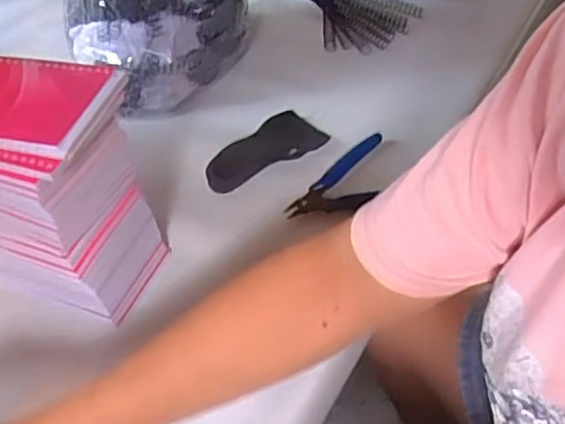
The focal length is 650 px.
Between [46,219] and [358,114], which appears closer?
[46,219]

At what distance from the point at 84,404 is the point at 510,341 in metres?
0.225

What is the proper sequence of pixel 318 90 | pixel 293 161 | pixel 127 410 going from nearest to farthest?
pixel 127 410 < pixel 293 161 < pixel 318 90

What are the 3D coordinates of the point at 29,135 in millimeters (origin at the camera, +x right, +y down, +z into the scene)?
(-147, -45, 369)

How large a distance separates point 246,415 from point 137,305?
0.126m

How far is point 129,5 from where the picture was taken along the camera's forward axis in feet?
1.880

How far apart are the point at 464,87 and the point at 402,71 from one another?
2.69 inches

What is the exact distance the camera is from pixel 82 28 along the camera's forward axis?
0.609m

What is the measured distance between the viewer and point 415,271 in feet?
1.089

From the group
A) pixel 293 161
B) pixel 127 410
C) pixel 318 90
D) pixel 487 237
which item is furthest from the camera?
pixel 318 90

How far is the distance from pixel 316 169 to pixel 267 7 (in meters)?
0.276

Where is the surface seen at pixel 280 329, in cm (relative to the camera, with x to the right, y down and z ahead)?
(-0.1, 6.7, 37.1)

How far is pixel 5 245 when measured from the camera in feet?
1.433

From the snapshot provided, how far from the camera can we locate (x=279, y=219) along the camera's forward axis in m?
0.544

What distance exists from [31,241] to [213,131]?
261 mm

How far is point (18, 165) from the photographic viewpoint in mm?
367

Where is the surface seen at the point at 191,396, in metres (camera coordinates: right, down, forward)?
(-0.052, 0.105, 0.368)

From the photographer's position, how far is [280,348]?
0.371 meters

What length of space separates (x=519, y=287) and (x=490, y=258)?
23 millimetres

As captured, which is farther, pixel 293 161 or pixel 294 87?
pixel 294 87

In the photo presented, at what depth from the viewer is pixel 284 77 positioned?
67.5cm

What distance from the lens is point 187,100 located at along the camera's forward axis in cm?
65.0
